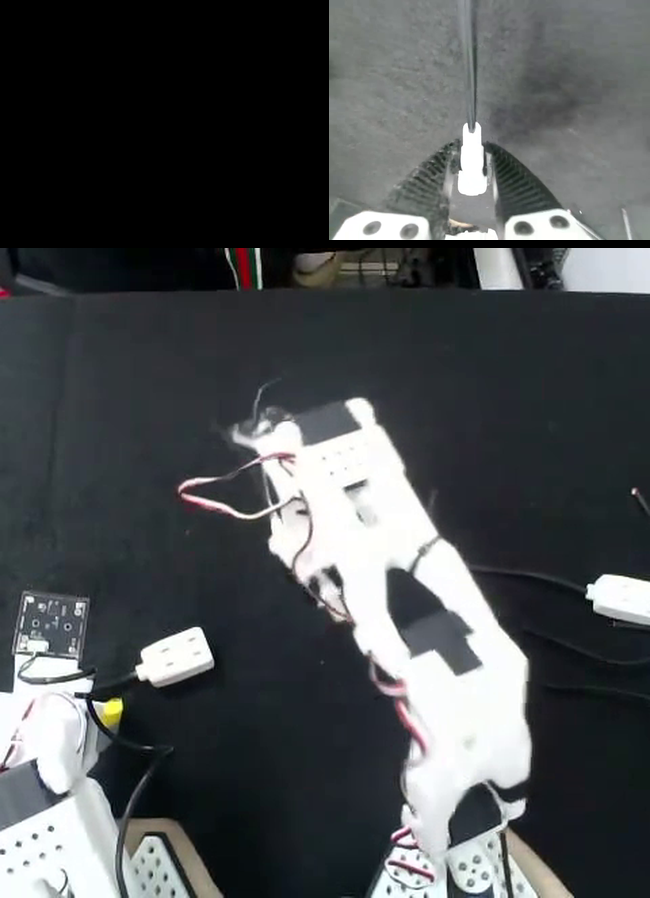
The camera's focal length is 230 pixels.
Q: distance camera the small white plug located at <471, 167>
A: 11.9cm
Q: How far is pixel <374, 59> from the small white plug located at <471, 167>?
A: 7.3cm
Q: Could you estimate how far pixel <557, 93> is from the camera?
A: 11.5cm
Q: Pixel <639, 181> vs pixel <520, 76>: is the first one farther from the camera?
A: yes
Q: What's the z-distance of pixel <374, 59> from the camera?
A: 11.2cm
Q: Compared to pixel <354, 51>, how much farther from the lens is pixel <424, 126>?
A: 3.4cm
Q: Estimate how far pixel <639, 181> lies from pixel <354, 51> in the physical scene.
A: 19.7cm
